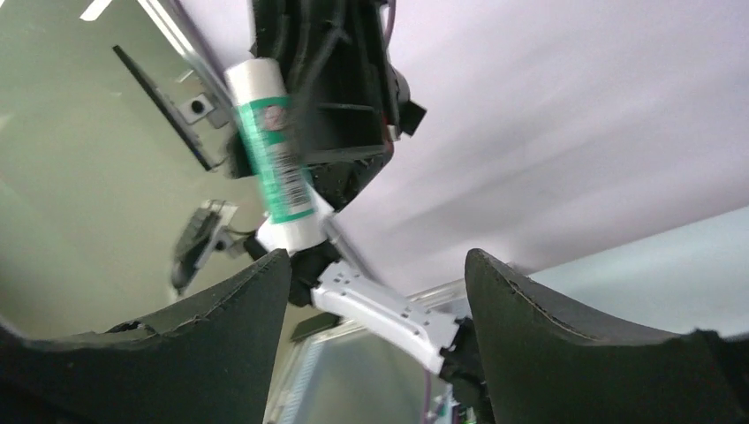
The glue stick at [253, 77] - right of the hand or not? No.
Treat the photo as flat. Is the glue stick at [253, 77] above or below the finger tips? Above.
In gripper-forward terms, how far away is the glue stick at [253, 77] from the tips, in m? Approximately 0.045 meters.
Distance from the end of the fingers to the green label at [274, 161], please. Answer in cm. Approximately 5.3 centimeters.
